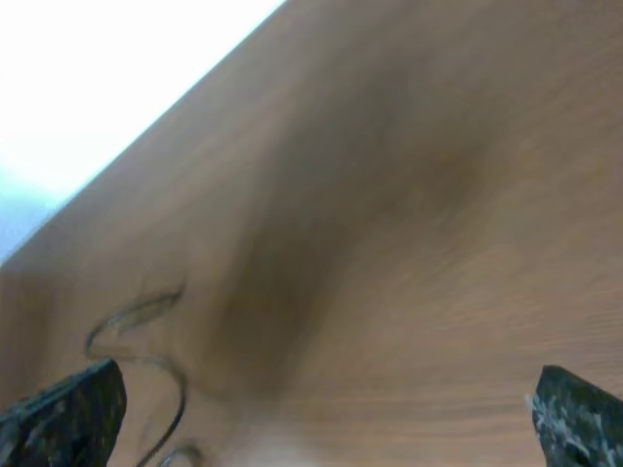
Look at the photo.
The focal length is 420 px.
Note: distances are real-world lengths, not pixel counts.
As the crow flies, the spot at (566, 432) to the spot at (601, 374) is 172 millimetres.
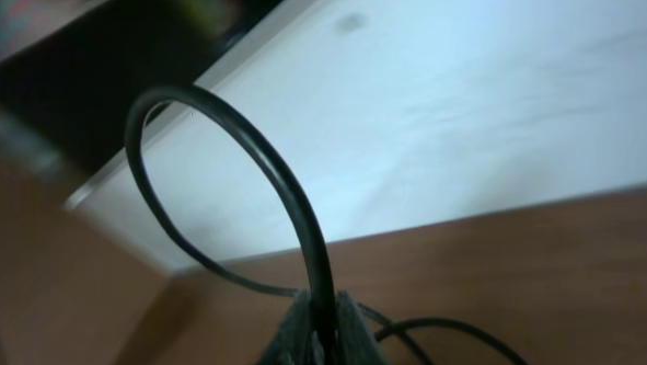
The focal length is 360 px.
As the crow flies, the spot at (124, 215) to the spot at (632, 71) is 1047 millimetres.
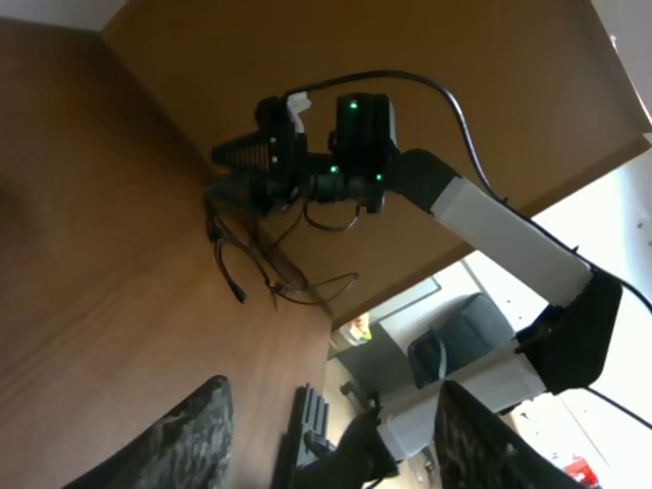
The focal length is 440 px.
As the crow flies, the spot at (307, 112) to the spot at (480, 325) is 2237 millimetres.
